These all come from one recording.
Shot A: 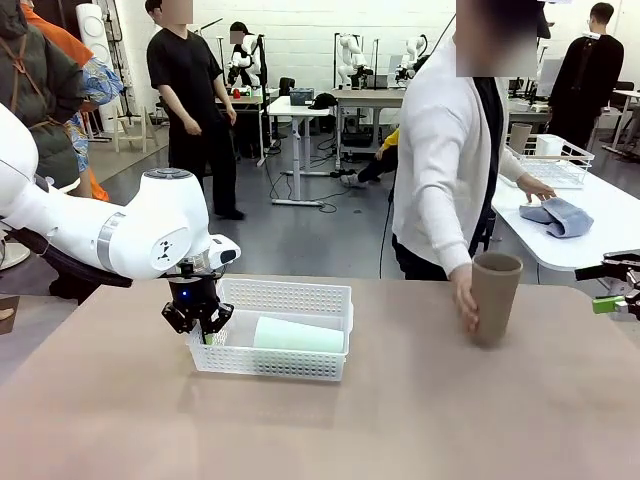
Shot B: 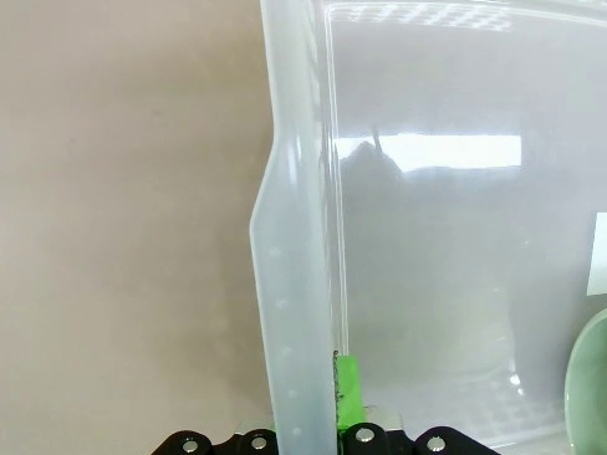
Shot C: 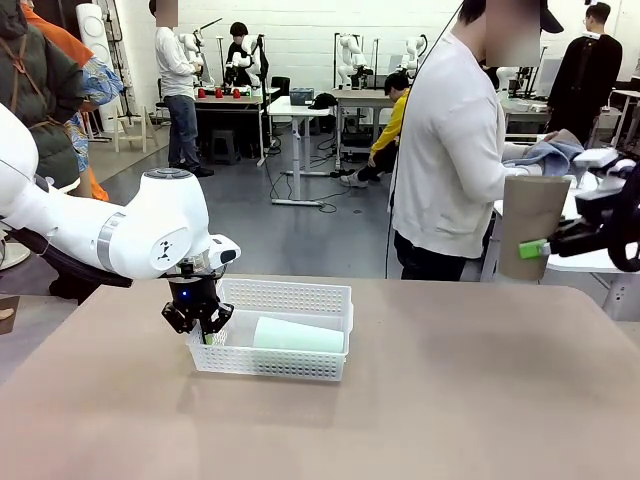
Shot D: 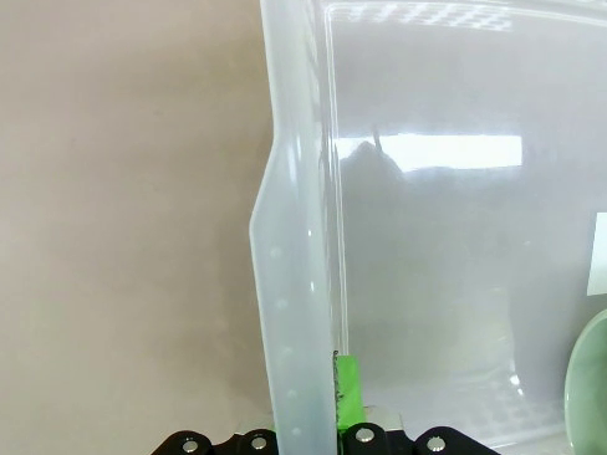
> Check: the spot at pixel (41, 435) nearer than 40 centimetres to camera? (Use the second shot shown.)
yes
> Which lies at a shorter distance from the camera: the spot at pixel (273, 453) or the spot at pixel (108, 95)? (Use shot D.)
the spot at pixel (273, 453)
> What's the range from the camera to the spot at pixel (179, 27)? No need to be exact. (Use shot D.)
15 centimetres
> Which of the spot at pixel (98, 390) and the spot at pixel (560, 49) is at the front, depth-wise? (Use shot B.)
the spot at pixel (560, 49)
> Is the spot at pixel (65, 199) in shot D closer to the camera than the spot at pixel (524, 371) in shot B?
yes
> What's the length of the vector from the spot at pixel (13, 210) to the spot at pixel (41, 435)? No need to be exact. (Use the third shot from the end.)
11 centimetres
